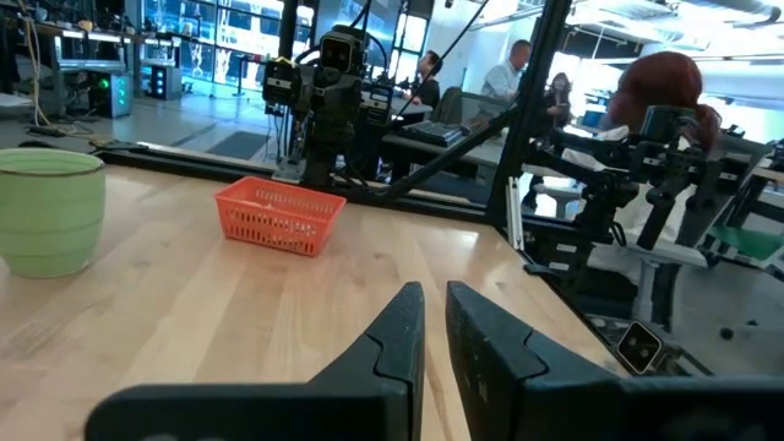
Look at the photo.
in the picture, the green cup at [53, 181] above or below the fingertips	Above.
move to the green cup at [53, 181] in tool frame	Left by 29.5 centimetres, down by 2.2 centimetres and forward by 22.1 centimetres.
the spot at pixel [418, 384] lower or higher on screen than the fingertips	Lower.
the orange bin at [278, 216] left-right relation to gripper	Left.
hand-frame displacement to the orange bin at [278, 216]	Left by 15.3 centimetres, down by 9.9 centimetres and forward by 35.9 centimetres.
